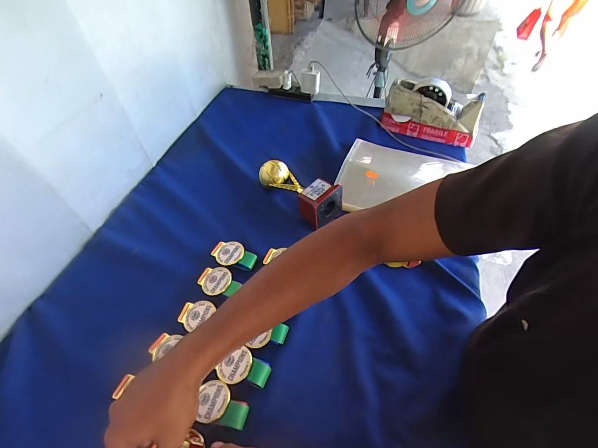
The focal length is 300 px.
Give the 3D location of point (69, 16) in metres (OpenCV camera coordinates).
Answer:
(-0.344, -0.311, 0.452)

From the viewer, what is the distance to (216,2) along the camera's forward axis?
0.773 meters

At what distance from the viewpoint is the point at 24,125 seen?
428 mm

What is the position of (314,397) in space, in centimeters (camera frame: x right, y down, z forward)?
(2.0, 22.3, 38.7)

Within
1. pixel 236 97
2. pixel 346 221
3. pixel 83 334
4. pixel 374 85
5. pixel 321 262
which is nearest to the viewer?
pixel 321 262

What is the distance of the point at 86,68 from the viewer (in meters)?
0.494

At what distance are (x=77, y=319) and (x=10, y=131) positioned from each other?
11.04 inches

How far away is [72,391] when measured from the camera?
0.403 meters

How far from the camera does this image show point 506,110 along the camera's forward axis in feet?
7.069

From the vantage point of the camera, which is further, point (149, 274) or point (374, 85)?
point (374, 85)

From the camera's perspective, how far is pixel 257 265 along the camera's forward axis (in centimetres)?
51.1

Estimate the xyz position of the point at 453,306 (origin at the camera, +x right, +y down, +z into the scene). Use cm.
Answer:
(23.1, 12.3, 45.0)

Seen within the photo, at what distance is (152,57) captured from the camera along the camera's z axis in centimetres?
62.4

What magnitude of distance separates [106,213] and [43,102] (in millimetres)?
213

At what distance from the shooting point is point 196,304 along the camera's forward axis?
459 millimetres

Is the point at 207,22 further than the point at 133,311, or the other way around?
the point at 207,22

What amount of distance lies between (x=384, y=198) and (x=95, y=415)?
56.6 centimetres

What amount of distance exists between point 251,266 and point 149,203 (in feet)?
0.898

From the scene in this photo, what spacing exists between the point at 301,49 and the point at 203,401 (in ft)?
6.858

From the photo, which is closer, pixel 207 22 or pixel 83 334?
pixel 83 334

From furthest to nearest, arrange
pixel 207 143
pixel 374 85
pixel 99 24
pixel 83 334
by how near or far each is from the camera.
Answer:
1. pixel 374 85
2. pixel 207 143
3. pixel 99 24
4. pixel 83 334

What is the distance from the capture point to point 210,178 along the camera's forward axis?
647 millimetres

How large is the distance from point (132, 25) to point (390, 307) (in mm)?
674
